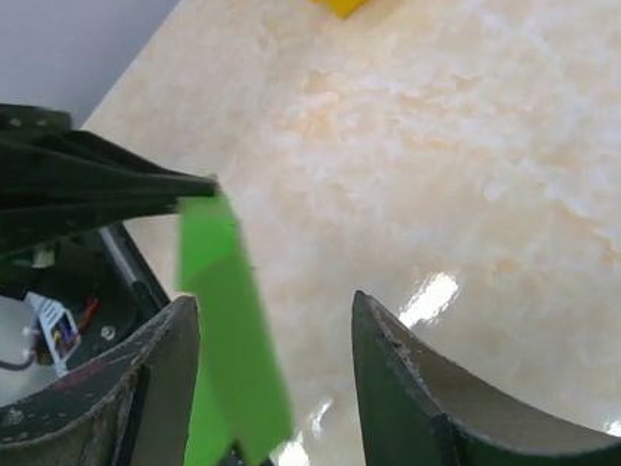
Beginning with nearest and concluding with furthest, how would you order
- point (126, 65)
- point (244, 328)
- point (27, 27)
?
point (244, 328)
point (27, 27)
point (126, 65)

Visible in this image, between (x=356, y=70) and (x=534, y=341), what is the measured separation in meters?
0.288

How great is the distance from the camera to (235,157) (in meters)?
0.568

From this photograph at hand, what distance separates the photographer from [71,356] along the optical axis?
1.902ft

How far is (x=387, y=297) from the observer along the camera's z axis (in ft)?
1.360

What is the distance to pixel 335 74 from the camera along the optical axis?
0.533 metres

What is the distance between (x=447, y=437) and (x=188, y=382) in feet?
0.229

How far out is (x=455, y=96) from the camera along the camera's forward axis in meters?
0.449

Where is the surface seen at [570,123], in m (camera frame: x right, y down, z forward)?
(0.173, -0.073, 0.388)

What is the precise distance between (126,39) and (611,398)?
731mm

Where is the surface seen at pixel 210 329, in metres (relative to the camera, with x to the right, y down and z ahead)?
(-0.036, 0.035, 0.207)

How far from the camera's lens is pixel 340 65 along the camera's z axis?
1.752ft

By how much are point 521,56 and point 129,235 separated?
1.382 ft

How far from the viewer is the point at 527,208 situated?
38.2cm

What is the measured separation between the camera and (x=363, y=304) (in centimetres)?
13.8

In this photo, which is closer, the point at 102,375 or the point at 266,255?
the point at 102,375

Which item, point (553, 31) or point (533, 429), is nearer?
point (533, 429)

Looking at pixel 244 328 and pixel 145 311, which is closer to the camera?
pixel 244 328

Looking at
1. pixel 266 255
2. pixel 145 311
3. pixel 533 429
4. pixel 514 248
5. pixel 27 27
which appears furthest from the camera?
pixel 27 27

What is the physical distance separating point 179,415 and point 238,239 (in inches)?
4.13

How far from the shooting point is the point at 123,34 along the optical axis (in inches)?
30.98

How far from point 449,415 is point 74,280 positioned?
551mm

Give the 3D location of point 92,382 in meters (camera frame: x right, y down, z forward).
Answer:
(-0.033, 0.023, 0.087)
